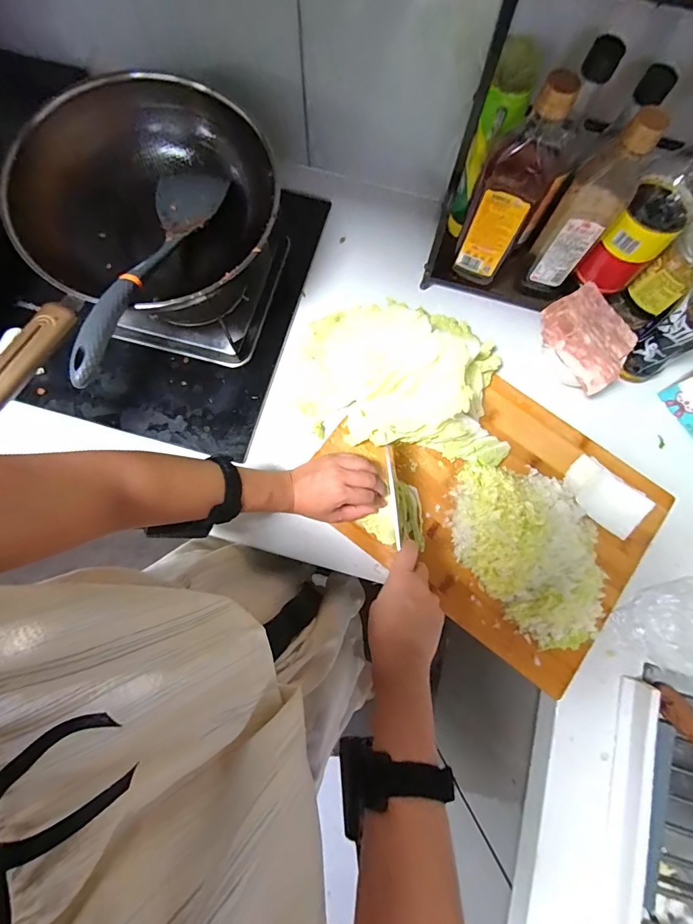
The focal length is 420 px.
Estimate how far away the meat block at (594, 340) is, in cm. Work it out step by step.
Edge pixels: (555, 301), (617, 380)
True size ≈ 13.0 cm
Size in pixels = √((617 - 555)² + (380 - 301)²) = 100 px
Depth = focal length × true size / size in pixels = 420 × 13.0 / 100 = 54.6 cm
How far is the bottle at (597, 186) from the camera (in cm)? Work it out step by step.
Edge pixels: (651, 106), (542, 288)
True size ≈ 25.3 cm
Size in pixels = √((651 - 542)² + (288 - 106)²) = 212 px
Depth = focal length × true size / size in pixels = 420 × 25.3 / 212 = 50.1 cm
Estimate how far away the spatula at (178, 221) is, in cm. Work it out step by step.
Edge pixels: (217, 176), (68, 377)
True size ≈ 29.0 cm
Size in pixels = √((217 - 68)² + (377 - 176)²) = 250 px
Depth = focal length × true size / size in pixels = 420 × 29.0 / 250 = 48.7 cm
